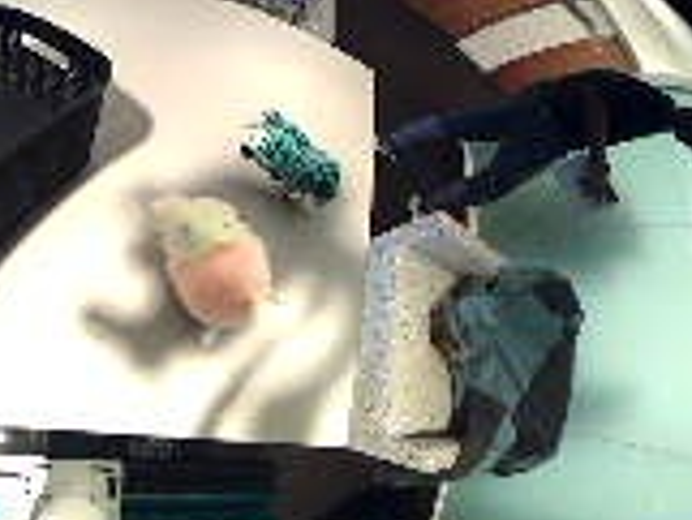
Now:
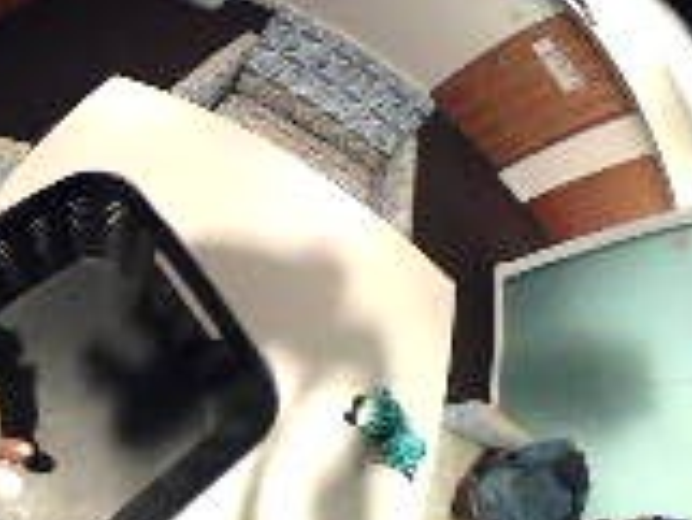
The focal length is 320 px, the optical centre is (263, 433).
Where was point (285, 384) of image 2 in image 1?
[166, 127]
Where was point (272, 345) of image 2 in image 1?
[149, 100]
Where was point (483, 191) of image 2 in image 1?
[440, 59]
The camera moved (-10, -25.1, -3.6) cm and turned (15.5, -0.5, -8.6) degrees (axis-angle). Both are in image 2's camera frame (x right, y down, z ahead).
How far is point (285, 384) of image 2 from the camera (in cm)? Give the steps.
In image 1: (166, 127)
Lens distortion: too large to triangulate
Estimated depth: about 43.6 cm
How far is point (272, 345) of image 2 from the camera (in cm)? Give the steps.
In image 1: (149, 100)
Lens distortion: too large to triangulate
Estimated depth: about 43.0 cm
